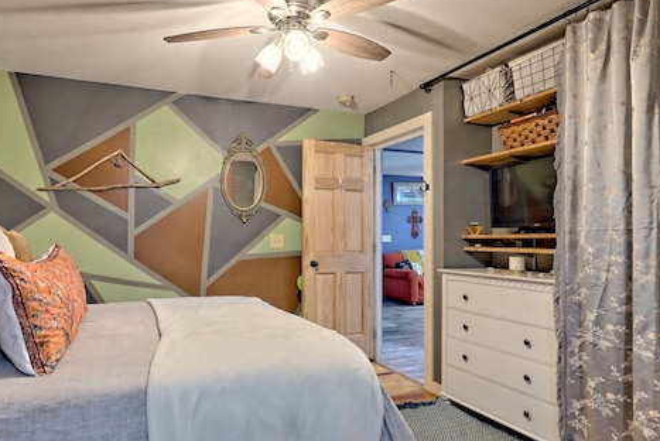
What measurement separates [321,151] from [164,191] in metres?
1.41

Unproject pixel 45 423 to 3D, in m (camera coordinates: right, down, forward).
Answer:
(-0.80, 0.57, 1.12)

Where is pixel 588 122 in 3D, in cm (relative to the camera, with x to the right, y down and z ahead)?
(127, -49, 227)

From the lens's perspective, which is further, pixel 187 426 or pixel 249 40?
pixel 249 40

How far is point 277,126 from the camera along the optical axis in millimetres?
3893

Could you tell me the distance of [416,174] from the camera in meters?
8.88

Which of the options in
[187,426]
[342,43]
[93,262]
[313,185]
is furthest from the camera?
[313,185]

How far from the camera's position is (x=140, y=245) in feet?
10.9

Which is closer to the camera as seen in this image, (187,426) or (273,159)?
(187,426)

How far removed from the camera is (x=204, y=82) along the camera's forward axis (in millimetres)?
3262

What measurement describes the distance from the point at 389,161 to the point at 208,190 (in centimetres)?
437

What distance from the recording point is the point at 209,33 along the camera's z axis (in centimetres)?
196

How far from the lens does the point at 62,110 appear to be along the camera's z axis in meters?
3.09

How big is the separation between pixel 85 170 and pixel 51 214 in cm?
42

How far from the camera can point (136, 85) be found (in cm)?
329

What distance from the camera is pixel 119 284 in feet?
10.6

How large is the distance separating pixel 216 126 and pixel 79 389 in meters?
2.79

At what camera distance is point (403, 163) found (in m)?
7.67

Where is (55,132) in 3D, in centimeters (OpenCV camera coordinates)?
(-209, -67, 307)

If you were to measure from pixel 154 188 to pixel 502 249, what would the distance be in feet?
8.68

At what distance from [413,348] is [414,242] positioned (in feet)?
14.9

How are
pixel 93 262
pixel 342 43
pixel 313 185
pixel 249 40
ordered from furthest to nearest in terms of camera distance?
pixel 313 185
pixel 93 262
pixel 249 40
pixel 342 43
